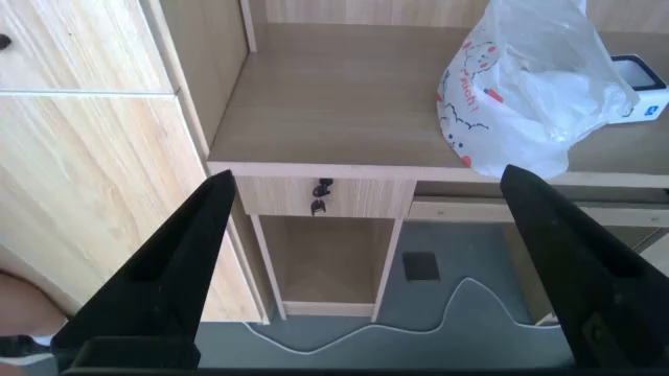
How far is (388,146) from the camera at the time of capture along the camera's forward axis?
0.52 metres

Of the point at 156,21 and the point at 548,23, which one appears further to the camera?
the point at 548,23

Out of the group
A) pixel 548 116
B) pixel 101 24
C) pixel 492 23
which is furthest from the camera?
pixel 492 23

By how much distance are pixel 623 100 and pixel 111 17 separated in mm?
584

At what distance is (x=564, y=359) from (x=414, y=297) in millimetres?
452

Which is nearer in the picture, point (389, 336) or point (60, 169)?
point (60, 169)

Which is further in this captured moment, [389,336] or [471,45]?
[389,336]

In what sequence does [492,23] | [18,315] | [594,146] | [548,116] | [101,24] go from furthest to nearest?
[18,315]
[594,146]
[492,23]
[548,116]
[101,24]

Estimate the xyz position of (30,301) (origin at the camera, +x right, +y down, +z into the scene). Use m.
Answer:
(-0.694, 0.240, 0.784)

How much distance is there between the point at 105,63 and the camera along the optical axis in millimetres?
380

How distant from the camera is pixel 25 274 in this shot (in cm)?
74.7

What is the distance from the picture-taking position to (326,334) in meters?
1.00

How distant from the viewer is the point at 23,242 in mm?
652

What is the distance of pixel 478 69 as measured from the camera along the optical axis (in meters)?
0.46

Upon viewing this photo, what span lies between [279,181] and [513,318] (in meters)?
0.89

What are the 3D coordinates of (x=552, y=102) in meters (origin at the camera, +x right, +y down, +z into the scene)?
(0.252, -0.108, 0.395)

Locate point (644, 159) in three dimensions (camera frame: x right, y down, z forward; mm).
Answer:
(480, -58, 530)

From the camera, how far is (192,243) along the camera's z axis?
9.5cm

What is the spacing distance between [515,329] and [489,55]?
2.880 feet

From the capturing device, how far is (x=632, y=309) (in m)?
0.07

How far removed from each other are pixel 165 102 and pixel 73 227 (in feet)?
1.20

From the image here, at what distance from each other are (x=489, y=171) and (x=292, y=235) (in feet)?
2.26

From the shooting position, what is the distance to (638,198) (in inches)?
23.64
